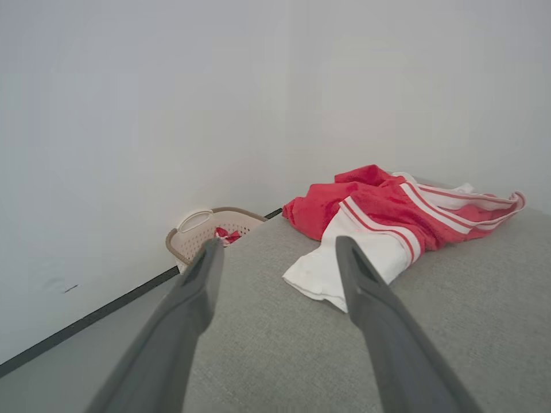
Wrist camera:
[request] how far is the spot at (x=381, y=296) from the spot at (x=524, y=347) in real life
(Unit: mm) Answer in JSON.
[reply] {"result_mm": 229}
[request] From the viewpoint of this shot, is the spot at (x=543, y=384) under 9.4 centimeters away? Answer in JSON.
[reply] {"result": false}
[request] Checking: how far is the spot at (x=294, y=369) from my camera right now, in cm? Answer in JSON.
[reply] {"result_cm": 21.9}
